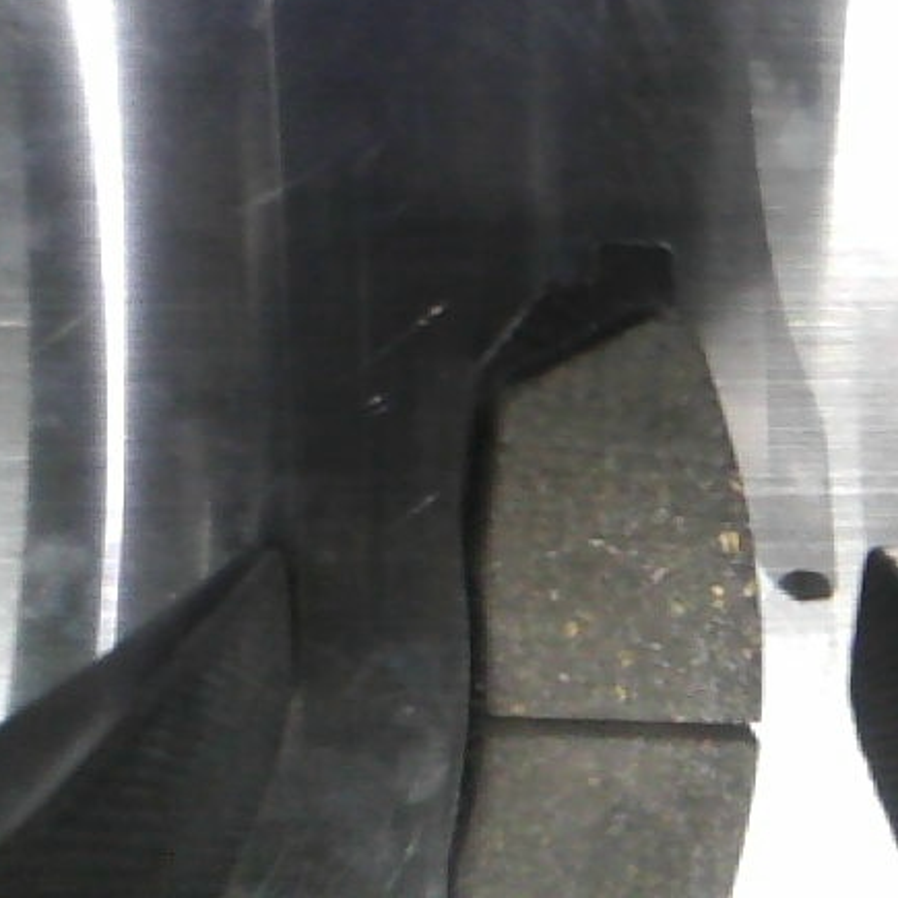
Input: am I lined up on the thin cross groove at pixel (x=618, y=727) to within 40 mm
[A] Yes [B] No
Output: [A]
